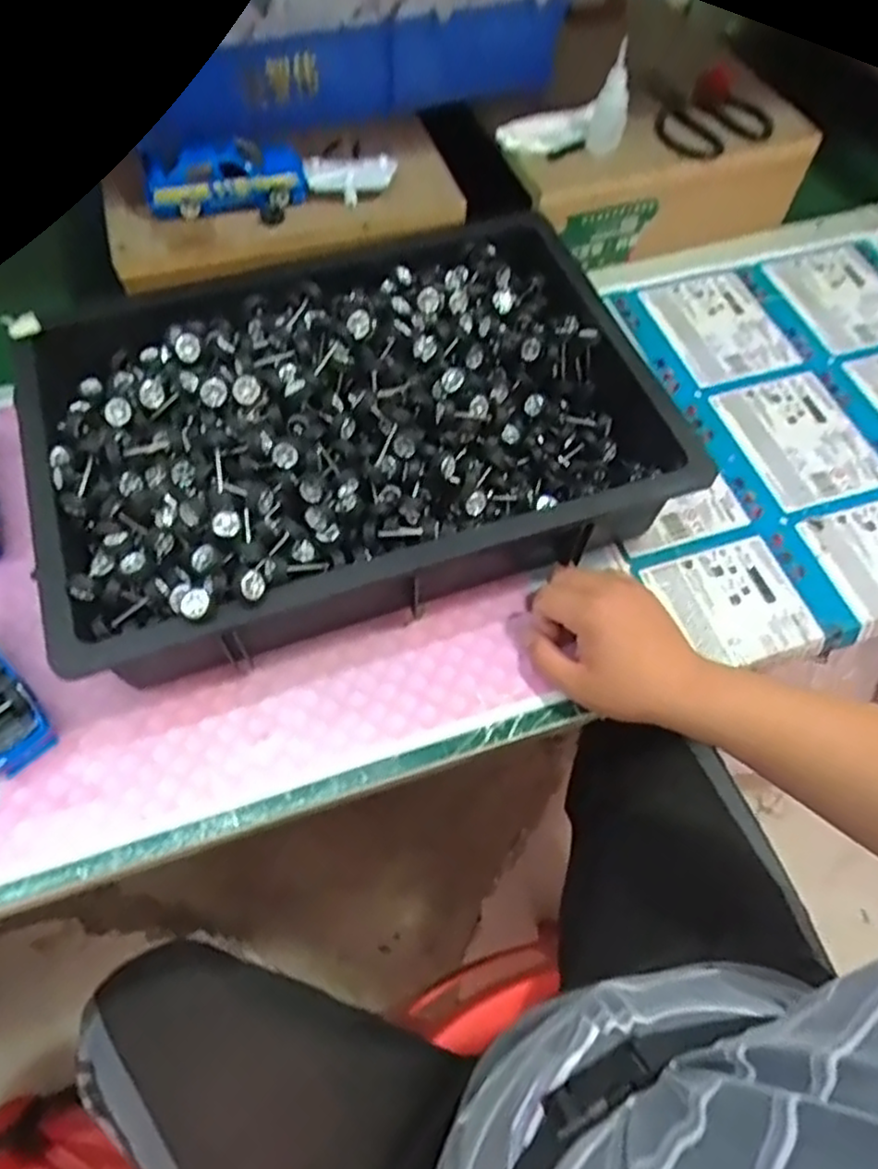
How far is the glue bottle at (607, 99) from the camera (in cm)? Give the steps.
Endpoints: (626, 35), (597, 156)
True span ≈ 12.0 cm
Span in the image = √((626 - 597)² + (156 - 35)²) = 124 px
Focal length ≈ 740 px
Depth = focal length × true span / span in the image = 740 × 12.0 / 124 = 71.6 cm
